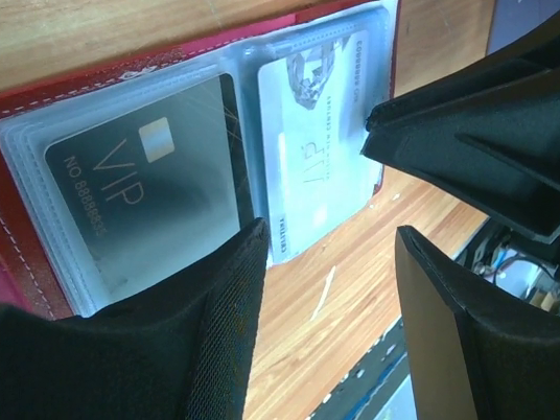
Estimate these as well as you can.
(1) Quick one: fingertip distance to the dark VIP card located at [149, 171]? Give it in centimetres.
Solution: Right now, the dark VIP card located at [149, 171] is 6.0 centimetres from the gripper tips.
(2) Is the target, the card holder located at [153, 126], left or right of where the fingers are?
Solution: To center on the card holder located at [153, 126], the arm must translate left.
